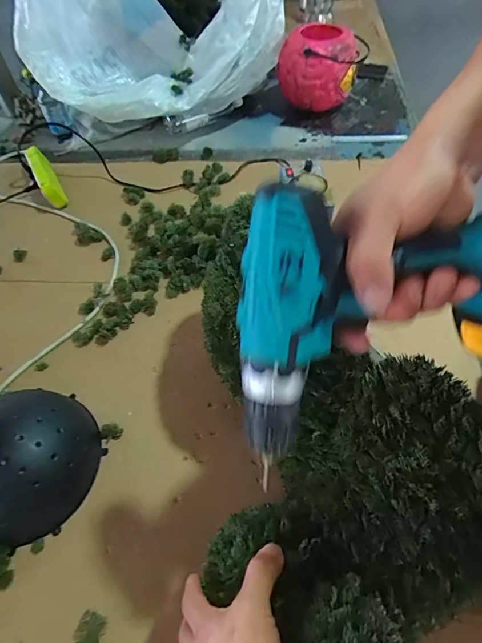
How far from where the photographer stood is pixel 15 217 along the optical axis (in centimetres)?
88.2

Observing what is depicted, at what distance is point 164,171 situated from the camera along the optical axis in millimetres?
1002

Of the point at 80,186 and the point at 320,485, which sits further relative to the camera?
the point at 80,186

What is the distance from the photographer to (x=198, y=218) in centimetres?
79.6

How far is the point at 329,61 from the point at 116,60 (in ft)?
1.685

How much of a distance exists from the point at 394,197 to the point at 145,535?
485mm

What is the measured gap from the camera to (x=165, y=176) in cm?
100.4

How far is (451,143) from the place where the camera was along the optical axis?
0.265 m

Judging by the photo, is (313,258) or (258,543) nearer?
(313,258)

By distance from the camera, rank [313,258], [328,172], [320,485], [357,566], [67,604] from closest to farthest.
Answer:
1. [313,258]
2. [357,566]
3. [320,485]
4. [67,604]
5. [328,172]

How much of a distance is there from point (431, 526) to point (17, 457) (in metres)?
0.451

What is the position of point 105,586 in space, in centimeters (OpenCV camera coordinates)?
(-16.1, 31.5, 48.1)

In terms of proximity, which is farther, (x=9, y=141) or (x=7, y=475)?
(x=9, y=141)

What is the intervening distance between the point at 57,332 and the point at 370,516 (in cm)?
63.9

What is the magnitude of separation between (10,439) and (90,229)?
0.491m

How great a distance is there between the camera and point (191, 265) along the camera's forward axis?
748 mm

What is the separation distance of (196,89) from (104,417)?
30.24 inches

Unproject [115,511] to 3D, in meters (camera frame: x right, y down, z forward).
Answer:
(-0.163, 0.247, 0.527)

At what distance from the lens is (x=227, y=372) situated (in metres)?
0.490

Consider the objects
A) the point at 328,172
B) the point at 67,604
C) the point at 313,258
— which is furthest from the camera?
the point at 328,172

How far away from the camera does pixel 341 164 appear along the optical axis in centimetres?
94.1

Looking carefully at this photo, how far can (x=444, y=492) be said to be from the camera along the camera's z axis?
32.6 centimetres

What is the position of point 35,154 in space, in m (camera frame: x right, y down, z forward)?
(-0.480, -0.389, 0.942)
